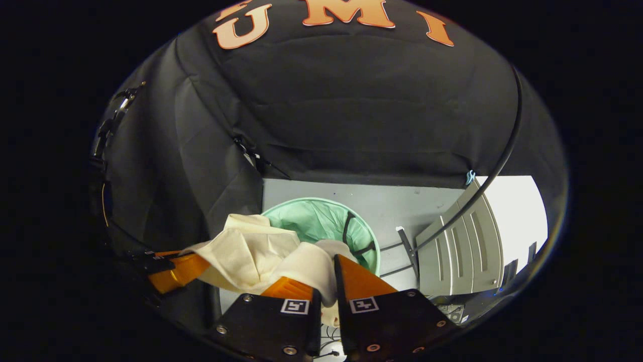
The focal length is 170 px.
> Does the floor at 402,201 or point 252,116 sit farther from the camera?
the floor at 402,201
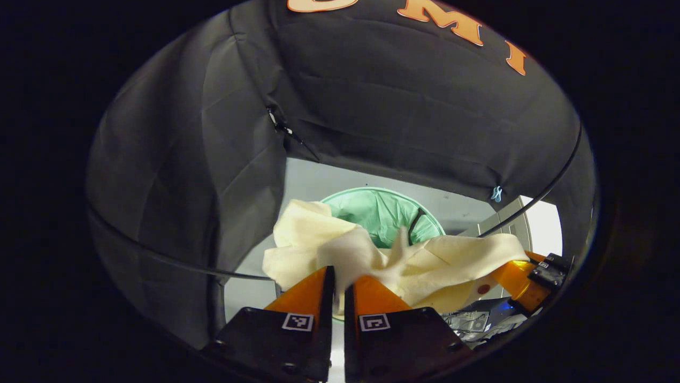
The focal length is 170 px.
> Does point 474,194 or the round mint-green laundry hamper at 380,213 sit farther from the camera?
point 474,194
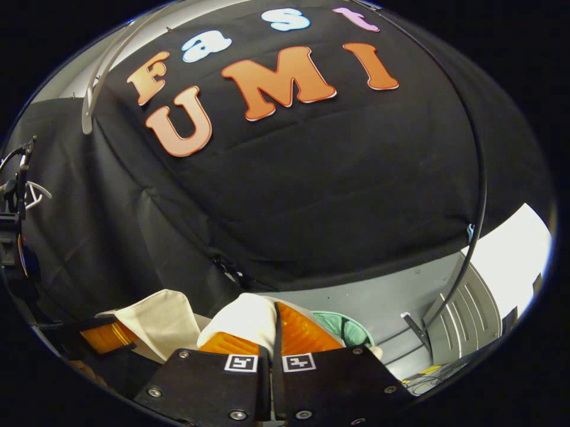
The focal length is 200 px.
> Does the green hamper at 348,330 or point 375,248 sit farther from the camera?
point 375,248
